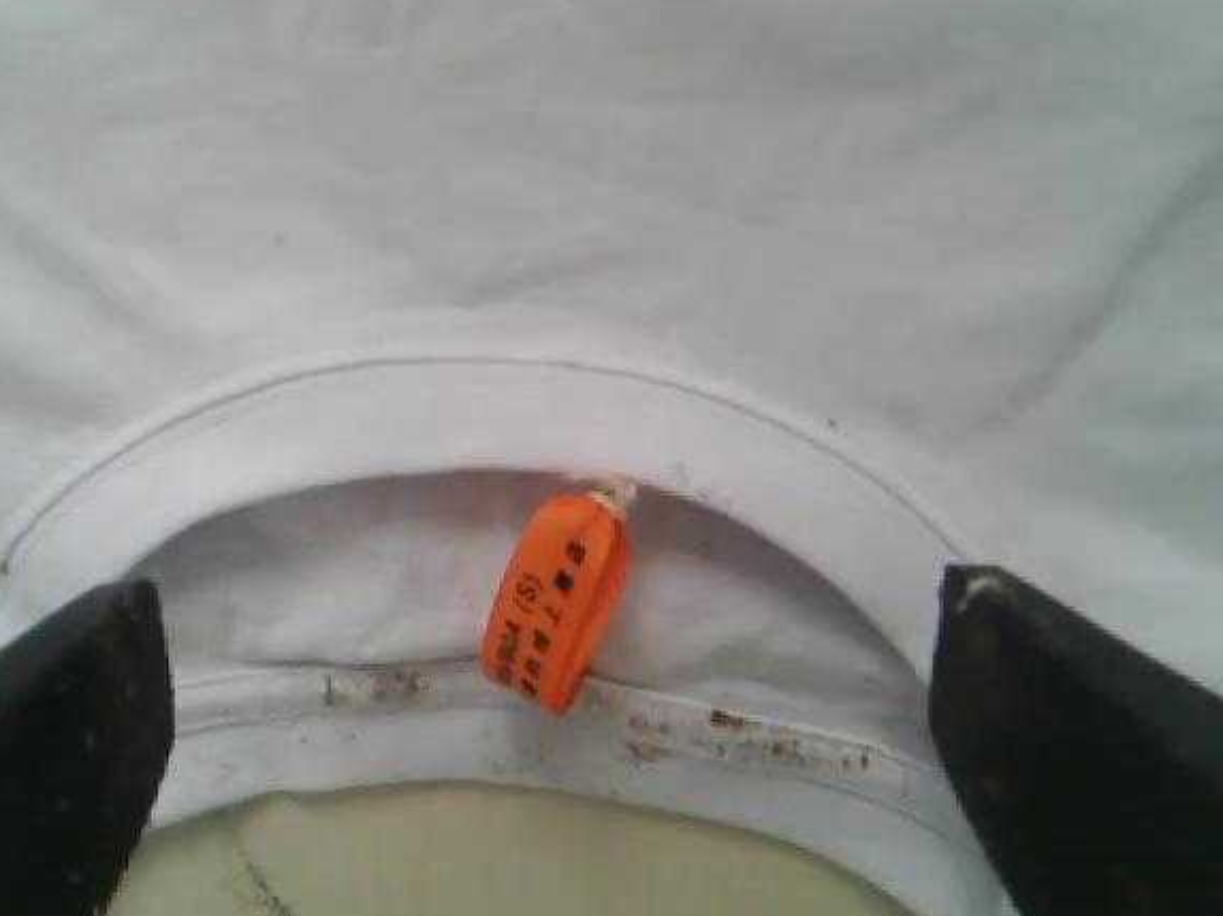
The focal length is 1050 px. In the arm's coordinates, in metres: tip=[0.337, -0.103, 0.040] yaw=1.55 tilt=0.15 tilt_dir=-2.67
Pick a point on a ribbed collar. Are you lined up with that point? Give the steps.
Ribbed collar: at (500, 408)
Going straight down, the gripper lands at: (563, 538)
Gap right in the image ≈ -0.010 m
Gap up in the image ≈ 0.015 m
Image right, in the arm's axes = (cos(yaw), sin(yaw)) = (cos(1.55), sin(1.55)) = (0.021, 1.000)
Image up, in the arm's axes = (-sin(yaw), cos(yaw)) = (-1.000, 0.021)
Move = gap right * image right + gap up * image up = -0.010 * (0.021, 1.000) + 0.015 * (-1.000, 0.021) = (-0.015, -0.010) m
New position = tip + move = (0.337, -0.103) + (-0.015, -0.010) = (0.322, -0.113) m
Length of the move = sqrt((-0.015)^2 + (-0.010)^2) = 0.018 m
Lined up (within 0.02 m)? 0.018 < 0.02, so yes
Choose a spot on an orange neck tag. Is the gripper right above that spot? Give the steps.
Orange neck tag: at (556, 598)
Going straight down, the gripper lands at: (563, 538)
Gap right in the image ≈ -0.001 m
Gap up in the image ≈ -0.009 m
Image right, in the arm's axes = (cos(yaw), sin(yaw)) = (cos(1.55), sin(1.55)) = (0.021, 1.000)
Image up, in the arm's axes = (-sin(yaw), cos(yaw)) = (-1.000, 0.021)
Move = gap right * image right + gap up * image up = -0.001 * (0.021, 1.000) + (-0.009) * (-1.000, 0.021) = (0.009, -0.001) m
New position = tip + move = (0.337, -0.103) + (0.009, -0.001) = (0.346, -0.104) m
Length of the move = sqrt(0.009^2 + (-0.001)^2) = 0.009 m
Lined up (within 0.02 m)? 0.009 < 0.02, so yes
